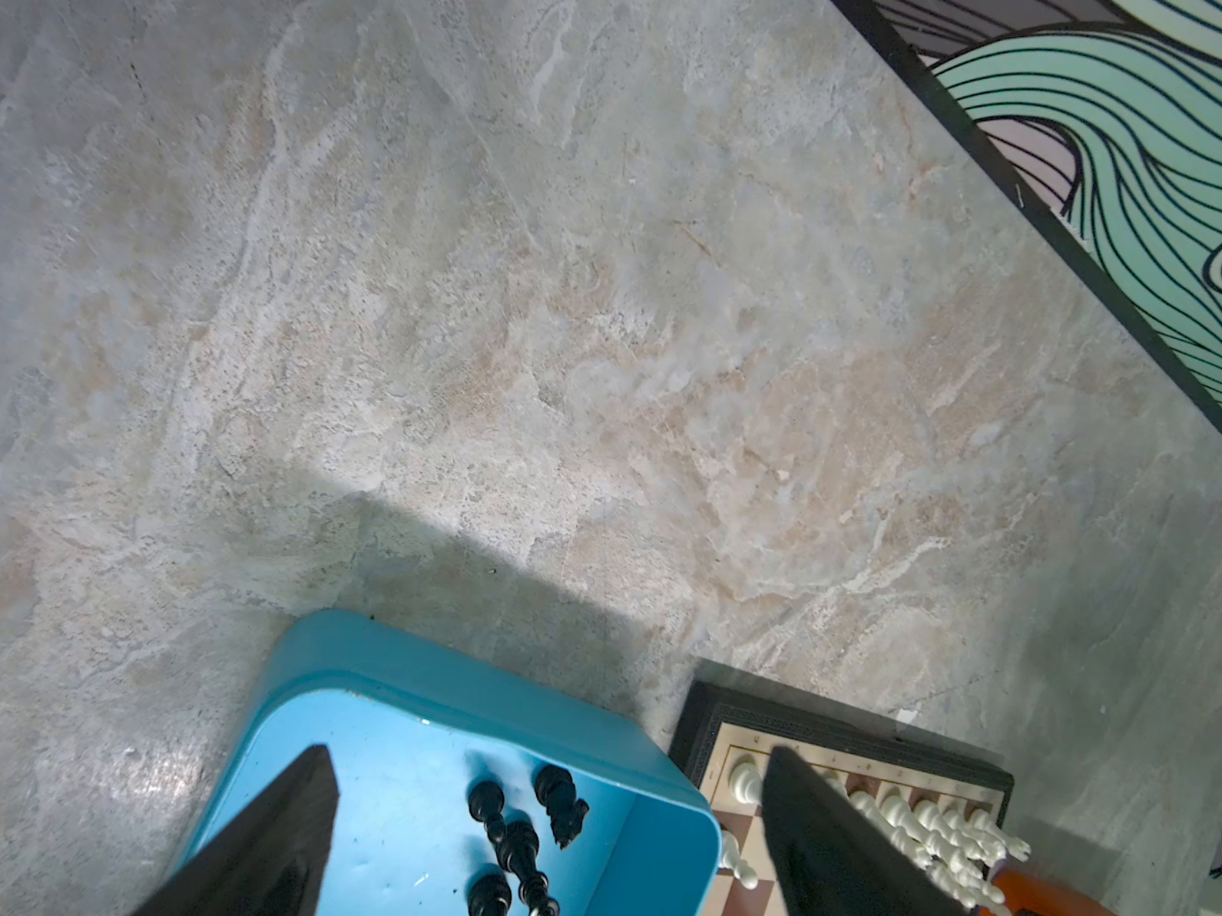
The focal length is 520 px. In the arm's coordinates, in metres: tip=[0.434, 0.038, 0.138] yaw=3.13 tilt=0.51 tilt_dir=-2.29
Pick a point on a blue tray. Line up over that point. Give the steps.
Blue tray: at (428, 721)
Spot straight below the gripper: (434, 579)
Offset right in the picture ≈ -0.012 m
Offset up in the picture ≈ -0.024 m
Picture right, in the arm's axes = (cos(yaw), sin(yaw)) = (cos(3.13), sin(3.13)) = (-1.000, 0.012)
Picture up, in the arm's axes = (-sin(yaw), cos(yaw)) = (-0.012, -1.000)
Move = offset right × picture right + offset up × picture up = -0.012 × (-1.000, 0.012) + (-0.024) × (-0.012, -1.000) = (0.012, 0.024) m
Target = tip + move = (0.434, 0.038) + (0.012, 0.024) = (0.446, 0.062) m
Distance to move = √(0.012² + 0.024²) = 0.027 m
Lined up already (within 0.02 m)? 0.027 ≥ 0.02, so no
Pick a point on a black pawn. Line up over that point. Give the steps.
Black pawn: at (555, 791)
Spot straight below the gripper: (434, 579)
Offset right in the picture ≈ 0.050 m
Offset up in the picture ≈ -0.091 m
Picture right, in the arm's axes = (cos(yaw), sin(yaw)) = (cos(3.13), sin(3.13)) = (-1.000, 0.012)
Picture up, in the arm's axes = (-sin(yaw), cos(yaw)) = (-0.012, -1.000)
Move = offset right × picture right + offset up × picture up = 0.050 × (-1.000, 0.012) + (-0.091) × (-0.012, -1.000) = (-0.049, 0.092) m
Target = tip + move = (0.434, 0.038) + (-0.049, 0.092) = (0.385, 0.130) m
Distance to move = √((-0.049)² + 0.092²) = 0.104 m
Lined up already (within 0.02 m)? 0.104 ≥ 0.02, so no
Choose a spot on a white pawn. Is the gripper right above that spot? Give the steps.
White pawn: at (750, 884)
Spot straight below the gripper: (434, 579)
Offset right in the picture ≈ 0.140 m
Offset up in the picture ≈ -0.142 m
Picture right, in the arm's axes = (cos(yaw), sin(yaw)) = (cos(3.13), sin(3.13)) = (-1.000, 0.012)
Picture up, in the arm's axes = (-sin(yaw), cos(yaw)) = (-0.012, -1.000)
Move = offset right × picture right + offset up × picture up = 0.140 × (-1.000, 0.012) + (-0.142) × (-0.012, -1.000) = (-0.138, 0.144) m
Target = tip + move = (0.434, 0.038) + (-0.138, 0.144) = (0.296, 0.182) m
Distance to move = √((-0.138)² + 0.144²) = 0.199 m
Lined up (within 0.02 m)? 0.199 ≥ 0.02, so no
